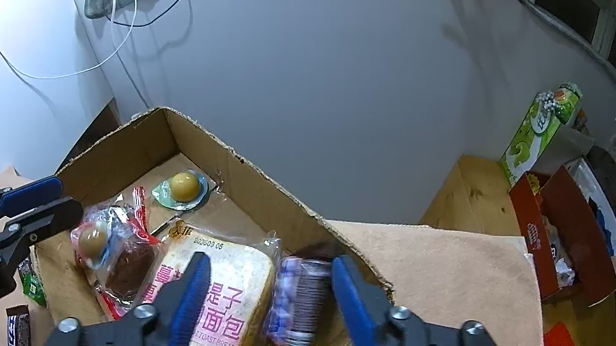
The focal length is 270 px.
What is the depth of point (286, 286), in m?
0.153
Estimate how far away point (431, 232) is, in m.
0.205
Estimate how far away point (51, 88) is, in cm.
43.6
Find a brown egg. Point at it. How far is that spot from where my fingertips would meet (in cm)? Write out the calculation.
Where the fingertips would meet: pixel (271, 265), depth ≈ 12.9 cm
Brown egg: pixel (185, 187), depth ≈ 22.8 cm
Forward = object depth - fingertip depth = 22.8 - 12.9 = 9.9 cm
Right of the fingertips ≈ -7.4 cm
Down from the fingertips ≈ -3.9 cm
Total distance = √(forward² + right² + down²) = √(9.9² + (-7.4)² + (-3.9)²) = 13.0 cm
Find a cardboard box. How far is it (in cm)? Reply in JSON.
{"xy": [161, 142], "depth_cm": 26.5}
